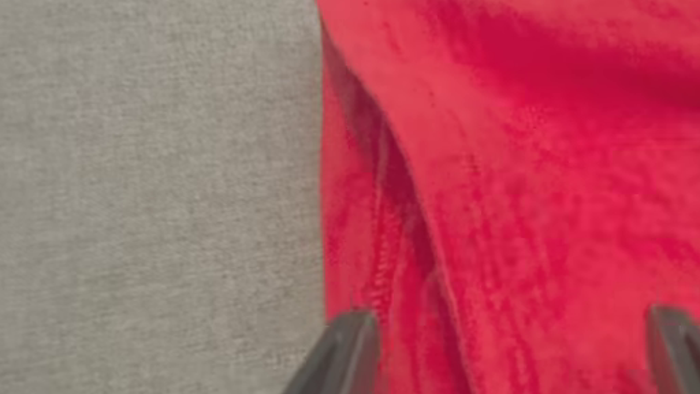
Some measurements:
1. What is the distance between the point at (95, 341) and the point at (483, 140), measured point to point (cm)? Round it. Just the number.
9
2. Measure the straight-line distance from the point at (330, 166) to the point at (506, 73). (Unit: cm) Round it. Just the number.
5
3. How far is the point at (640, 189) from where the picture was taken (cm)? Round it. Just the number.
15
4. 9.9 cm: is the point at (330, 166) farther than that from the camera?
yes
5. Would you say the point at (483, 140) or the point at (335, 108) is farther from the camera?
point at (335, 108)
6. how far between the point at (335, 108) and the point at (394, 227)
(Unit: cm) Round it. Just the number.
4
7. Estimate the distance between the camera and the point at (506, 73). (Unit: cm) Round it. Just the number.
16
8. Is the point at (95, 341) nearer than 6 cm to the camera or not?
no
